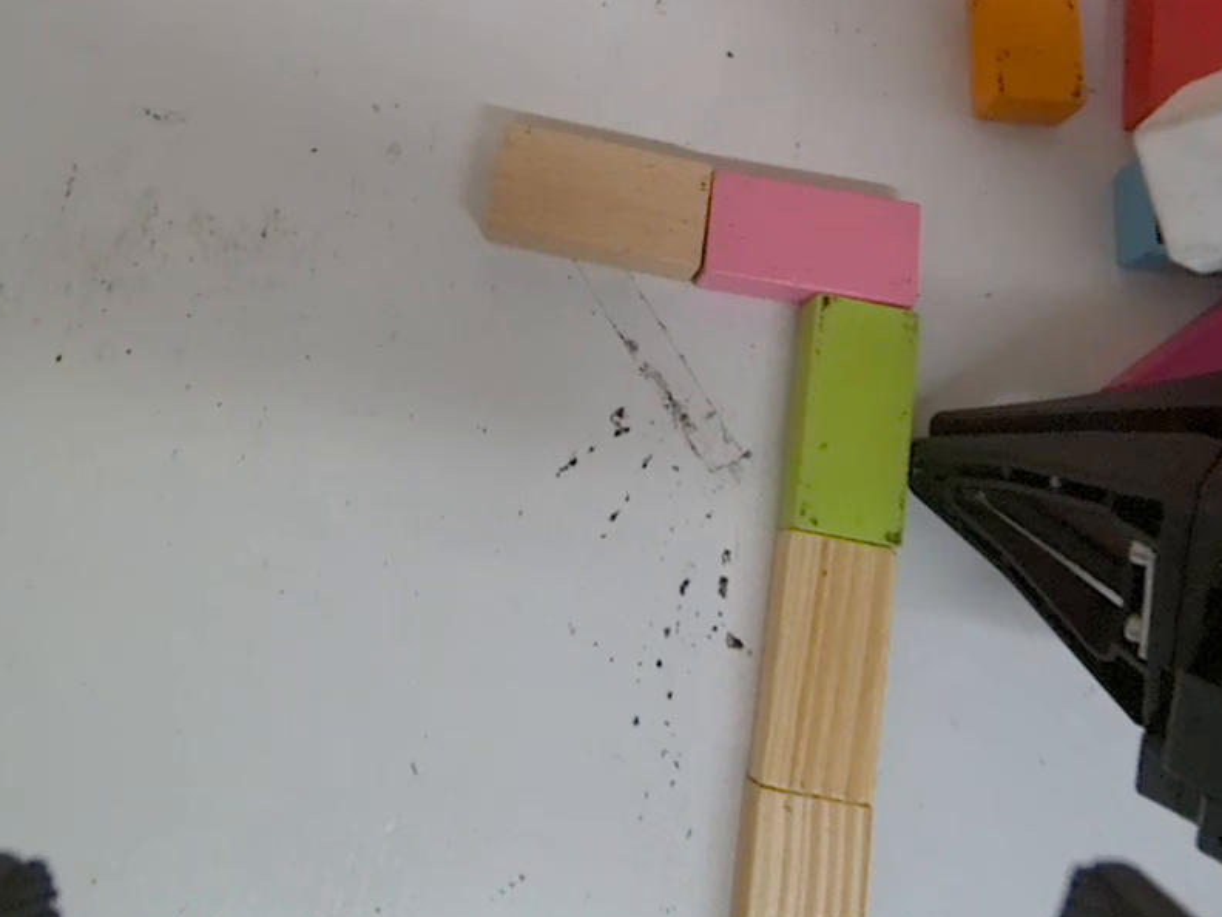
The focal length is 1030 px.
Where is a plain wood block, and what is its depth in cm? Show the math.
Location: (614, 204)
Edge pixels: (494, 178), (705, 223)
Apparent size = sqrt((705 - 494)**2 + (223 - 178)**2) = 216 px
Real size ~ 5.8 cm
Depth = focal length * real size / apparent size = 1030 * 5.8 / 216 = 27.7 cm
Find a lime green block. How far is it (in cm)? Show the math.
Location: (850, 340)
Edge pixels: (841, 537), (862, 302)
Apparent size = sqrt((862 - 841)**2 + (537 - 302)**2) = 236 px
Real size ~ 5.9 cm
Depth = focal length * real size / apparent size = 1030 * 5.9 / 236 = 25.8 cm
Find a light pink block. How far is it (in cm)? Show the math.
Location: (800, 243)
Edge pixels: (708, 226), (919, 264)
Apparent size = sqrt((919 - 708)**2 + (264 - 226)**2) = 214 px
Real size ~ 5.9 cm
Depth = focal length * real size / apparent size = 1030 * 5.9 / 214 = 28.4 cm
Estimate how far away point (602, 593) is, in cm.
27.0
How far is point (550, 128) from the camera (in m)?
0.283
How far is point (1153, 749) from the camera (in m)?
0.208
